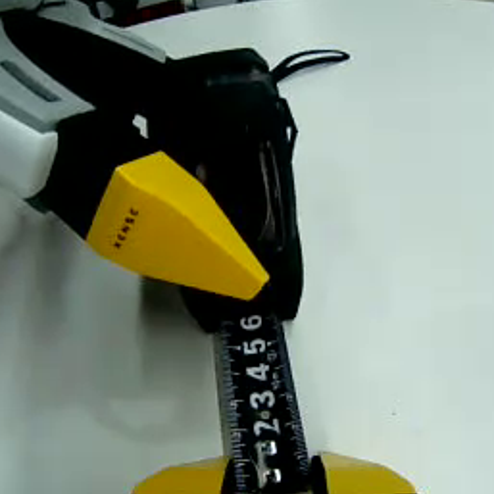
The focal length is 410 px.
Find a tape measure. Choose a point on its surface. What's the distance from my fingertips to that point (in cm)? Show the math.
Where the fingertips would meet: at (273, 452), depth: about 12.5 cm
Tape measure: at (260, 414), depth: about 12.0 cm
Forward = object depth - fingertip depth = 12.0 - 12.5 = -0.5 cm
Right of the fingertips: about -0.4 cm
Down from the fingertips: about -1.6 cm
Total distance = sqrt(forward^2 + right^2 + down^2) = sqrt((-0.5)^2 + (-0.4)^2 + (-1.6)^2) = 1.7 cm
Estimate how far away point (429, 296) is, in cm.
15.8
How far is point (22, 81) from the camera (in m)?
0.094
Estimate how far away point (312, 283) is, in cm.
16.9
